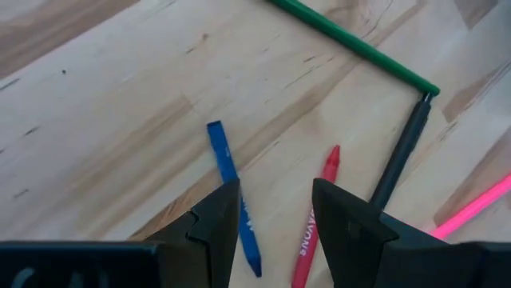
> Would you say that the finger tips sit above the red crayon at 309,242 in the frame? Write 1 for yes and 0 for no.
1.
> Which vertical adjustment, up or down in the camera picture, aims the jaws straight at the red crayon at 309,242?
Nudge it down.
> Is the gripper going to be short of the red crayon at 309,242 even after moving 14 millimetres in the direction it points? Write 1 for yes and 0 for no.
1
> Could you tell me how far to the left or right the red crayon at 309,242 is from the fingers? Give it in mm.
21 millimetres to the right, approximately.
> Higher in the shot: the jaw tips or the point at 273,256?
In the shot, the jaw tips appear higher than the point at 273,256.
